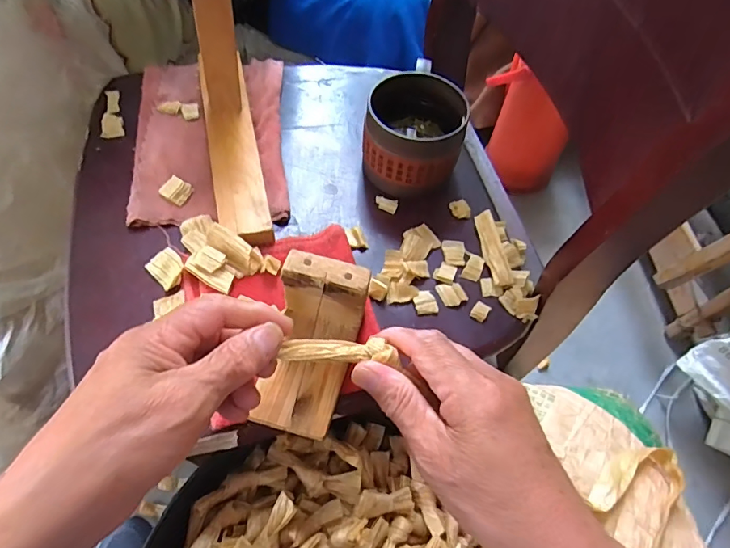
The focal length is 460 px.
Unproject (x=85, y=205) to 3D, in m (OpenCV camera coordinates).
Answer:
(-0.259, -0.063, 0.421)

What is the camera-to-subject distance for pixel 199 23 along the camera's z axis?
1.302ft

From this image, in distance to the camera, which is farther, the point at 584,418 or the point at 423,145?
the point at 584,418

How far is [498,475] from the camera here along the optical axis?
0.694 feet

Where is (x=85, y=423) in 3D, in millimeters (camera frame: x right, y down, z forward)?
(-116, 62, 187)

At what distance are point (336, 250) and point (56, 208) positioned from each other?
1.051ft

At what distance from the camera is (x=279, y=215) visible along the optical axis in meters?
0.430

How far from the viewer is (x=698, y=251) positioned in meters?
0.725

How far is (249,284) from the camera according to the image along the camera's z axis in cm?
39.0

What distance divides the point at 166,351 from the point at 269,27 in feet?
2.294

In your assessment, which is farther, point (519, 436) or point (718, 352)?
point (718, 352)

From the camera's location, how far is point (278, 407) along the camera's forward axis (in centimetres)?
32.6

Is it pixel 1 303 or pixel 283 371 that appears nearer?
pixel 283 371

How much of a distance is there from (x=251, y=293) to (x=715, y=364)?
28.34 inches

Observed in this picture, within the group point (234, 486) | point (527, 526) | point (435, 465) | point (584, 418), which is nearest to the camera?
point (527, 526)

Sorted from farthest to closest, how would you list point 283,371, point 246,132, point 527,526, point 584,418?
point 584,418 → point 246,132 → point 283,371 → point 527,526

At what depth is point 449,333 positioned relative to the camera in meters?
0.388

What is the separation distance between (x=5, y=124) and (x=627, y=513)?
806 mm

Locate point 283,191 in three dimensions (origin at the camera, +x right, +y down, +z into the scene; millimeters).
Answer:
(-80, -81, 448)

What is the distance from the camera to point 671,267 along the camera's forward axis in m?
0.760

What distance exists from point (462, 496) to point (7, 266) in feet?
1.709

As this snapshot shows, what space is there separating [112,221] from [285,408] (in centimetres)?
24.1

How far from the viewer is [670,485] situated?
621mm
